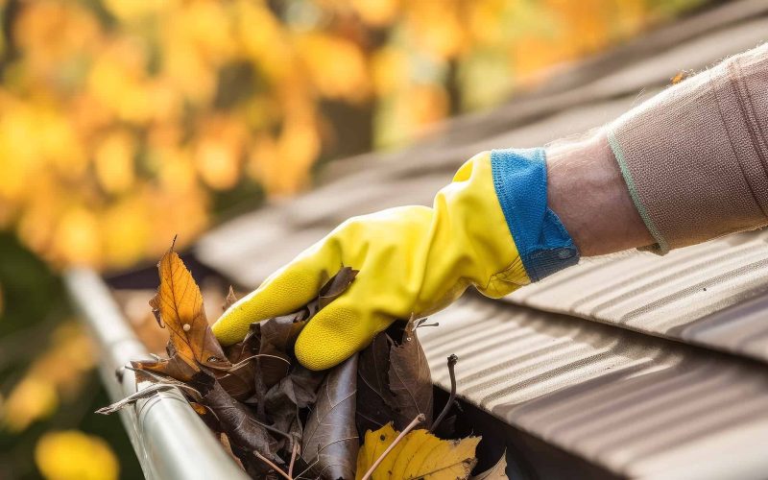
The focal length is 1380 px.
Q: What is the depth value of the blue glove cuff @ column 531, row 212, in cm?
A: 87.3 centimetres
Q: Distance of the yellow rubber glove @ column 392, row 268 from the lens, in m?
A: 0.887 metres
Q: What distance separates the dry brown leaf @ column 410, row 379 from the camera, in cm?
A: 83.1 centimetres
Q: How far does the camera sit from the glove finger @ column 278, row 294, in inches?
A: 34.6 inches
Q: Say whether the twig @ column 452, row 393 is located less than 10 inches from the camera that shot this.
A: no
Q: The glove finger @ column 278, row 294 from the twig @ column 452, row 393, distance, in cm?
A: 13.2 centimetres
